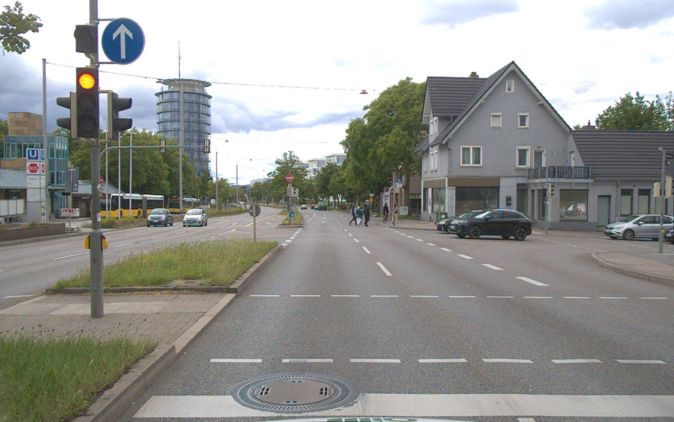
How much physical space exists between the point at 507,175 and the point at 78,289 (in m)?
38.7

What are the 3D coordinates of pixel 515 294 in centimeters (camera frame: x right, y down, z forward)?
(316, 151, 1036)

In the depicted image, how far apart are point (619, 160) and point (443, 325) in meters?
39.1

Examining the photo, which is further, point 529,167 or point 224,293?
point 529,167

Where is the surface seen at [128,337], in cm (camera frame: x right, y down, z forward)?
(-241, 140, 638)

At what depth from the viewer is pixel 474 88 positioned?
159ft

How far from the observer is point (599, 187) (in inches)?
1580

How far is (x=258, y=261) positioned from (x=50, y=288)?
505 cm

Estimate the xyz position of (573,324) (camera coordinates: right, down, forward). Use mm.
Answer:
(3146, 1515, 7727)

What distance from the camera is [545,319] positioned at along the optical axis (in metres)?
8.07

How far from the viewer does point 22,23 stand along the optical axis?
361 centimetres

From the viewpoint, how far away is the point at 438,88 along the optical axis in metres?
48.3

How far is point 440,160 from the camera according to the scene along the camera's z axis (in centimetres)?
4679

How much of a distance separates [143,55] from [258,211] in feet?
40.2

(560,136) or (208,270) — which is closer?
(208,270)

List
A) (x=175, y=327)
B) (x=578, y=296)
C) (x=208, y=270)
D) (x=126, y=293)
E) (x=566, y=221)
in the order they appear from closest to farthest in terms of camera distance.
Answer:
(x=175, y=327) < (x=126, y=293) < (x=578, y=296) < (x=208, y=270) < (x=566, y=221)

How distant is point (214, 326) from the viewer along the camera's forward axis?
7.25 m

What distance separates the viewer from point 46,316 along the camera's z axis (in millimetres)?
7823

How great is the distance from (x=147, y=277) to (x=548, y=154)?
130 feet

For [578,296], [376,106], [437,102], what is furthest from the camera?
[376,106]

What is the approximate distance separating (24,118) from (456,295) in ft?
223

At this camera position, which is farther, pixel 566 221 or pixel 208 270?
pixel 566 221

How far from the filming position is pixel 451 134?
142 ft
